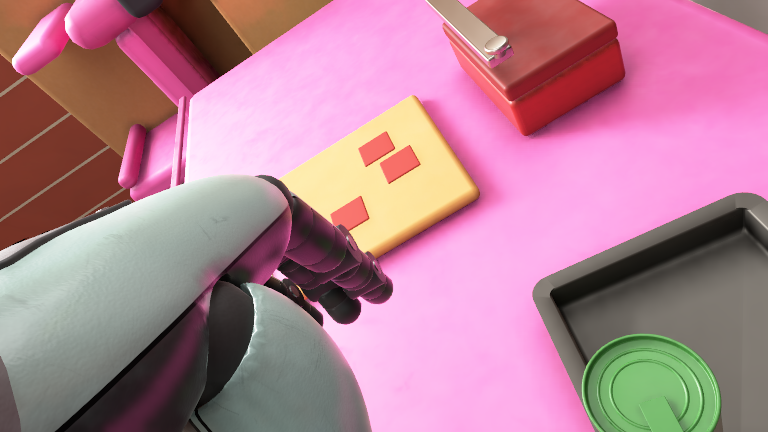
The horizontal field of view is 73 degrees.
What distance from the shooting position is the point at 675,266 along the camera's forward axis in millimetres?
447

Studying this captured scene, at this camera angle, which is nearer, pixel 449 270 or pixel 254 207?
pixel 254 207

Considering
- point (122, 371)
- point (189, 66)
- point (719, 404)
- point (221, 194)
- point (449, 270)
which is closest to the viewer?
point (122, 371)

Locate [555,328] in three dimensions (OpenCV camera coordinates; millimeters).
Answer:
(144, 94, 433)

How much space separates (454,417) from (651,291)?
8.02 inches

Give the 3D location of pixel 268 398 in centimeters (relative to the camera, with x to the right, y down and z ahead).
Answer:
(-1.9, 3.0, 8.5)

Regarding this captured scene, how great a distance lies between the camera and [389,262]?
620 mm

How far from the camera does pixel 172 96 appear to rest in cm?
148.4

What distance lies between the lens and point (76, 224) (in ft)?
0.281

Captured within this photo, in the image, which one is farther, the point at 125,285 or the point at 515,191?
the point at 515,191

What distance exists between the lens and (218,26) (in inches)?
67.26

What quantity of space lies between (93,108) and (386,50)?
1293mm

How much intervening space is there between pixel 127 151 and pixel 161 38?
0.488m

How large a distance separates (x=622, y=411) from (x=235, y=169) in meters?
0.802

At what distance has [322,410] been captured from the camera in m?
0.090

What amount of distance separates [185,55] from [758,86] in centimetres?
149.3

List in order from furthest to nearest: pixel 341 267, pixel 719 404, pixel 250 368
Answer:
pixel 719 404 → pixel 341 267 → pixel 250 368

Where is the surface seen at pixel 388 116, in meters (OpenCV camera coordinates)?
(0.007, -0.150, 0.782)

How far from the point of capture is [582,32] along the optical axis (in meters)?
0.578

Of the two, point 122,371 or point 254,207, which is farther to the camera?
point 254,207

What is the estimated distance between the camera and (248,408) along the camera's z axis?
3.29 inches

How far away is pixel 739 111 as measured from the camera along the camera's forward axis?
518 mm

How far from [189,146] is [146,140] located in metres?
0.837
